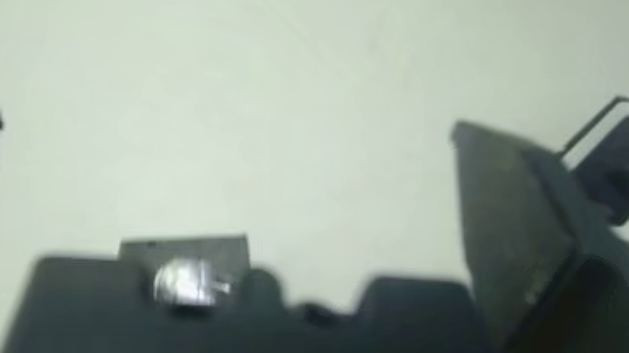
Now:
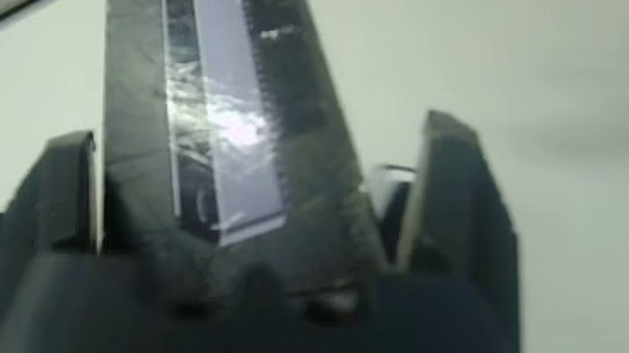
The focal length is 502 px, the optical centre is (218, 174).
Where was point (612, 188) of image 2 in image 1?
out of view
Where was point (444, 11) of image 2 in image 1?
out of view
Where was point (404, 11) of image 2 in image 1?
out of view
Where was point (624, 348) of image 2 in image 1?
out of view
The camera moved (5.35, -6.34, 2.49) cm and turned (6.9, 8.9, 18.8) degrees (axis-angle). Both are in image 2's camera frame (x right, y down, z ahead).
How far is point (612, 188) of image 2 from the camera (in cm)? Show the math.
In image 1: out of view, so can't triangulate
Estimated depth ≈ 27.0 cm
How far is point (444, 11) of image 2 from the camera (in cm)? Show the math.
In image 1: out of view, so can't triangulate
Estimated depth ≈ 46.4 cm
